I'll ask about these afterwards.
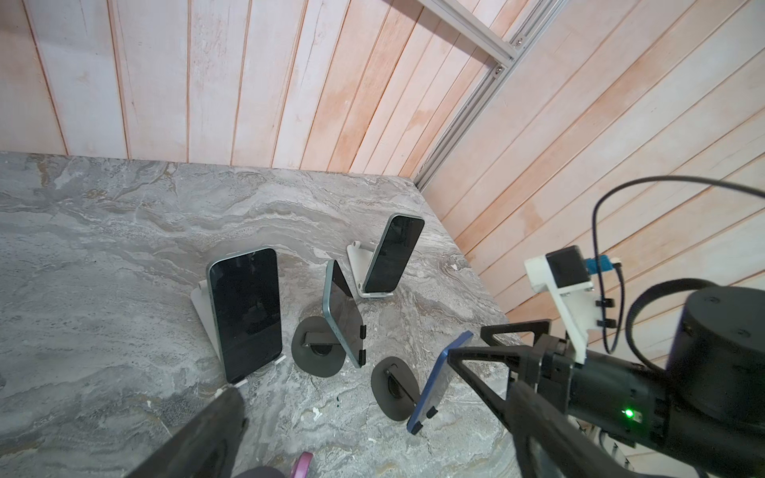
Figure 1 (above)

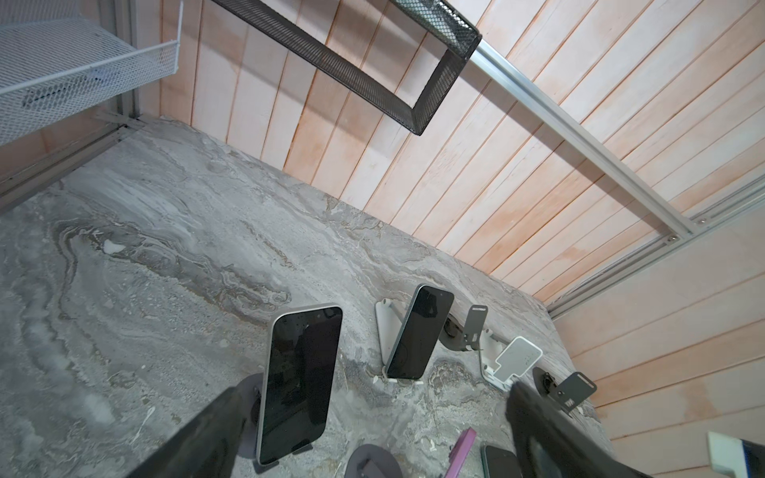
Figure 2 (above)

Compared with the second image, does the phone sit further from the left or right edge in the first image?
right
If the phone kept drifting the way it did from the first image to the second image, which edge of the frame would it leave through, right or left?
right
